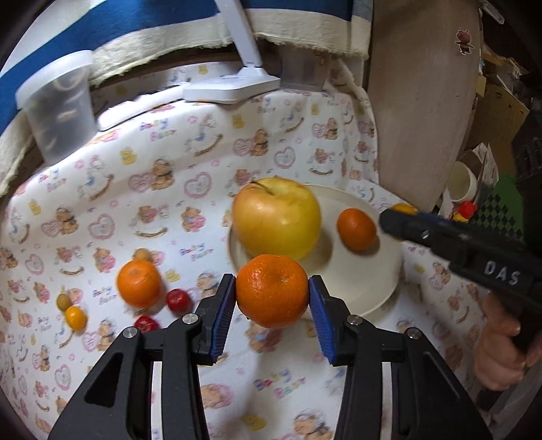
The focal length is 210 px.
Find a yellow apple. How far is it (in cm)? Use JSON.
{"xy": [276, 222], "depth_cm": 17.0}
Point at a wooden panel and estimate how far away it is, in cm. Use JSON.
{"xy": [420, 102], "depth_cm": 22.6}
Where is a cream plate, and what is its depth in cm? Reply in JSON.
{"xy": [366, 271], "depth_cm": 20.8}
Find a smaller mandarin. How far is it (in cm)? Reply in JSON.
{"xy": [356, 229], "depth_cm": 20.6}
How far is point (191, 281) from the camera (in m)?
0.20
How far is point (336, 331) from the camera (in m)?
0.07
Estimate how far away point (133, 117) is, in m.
0.18
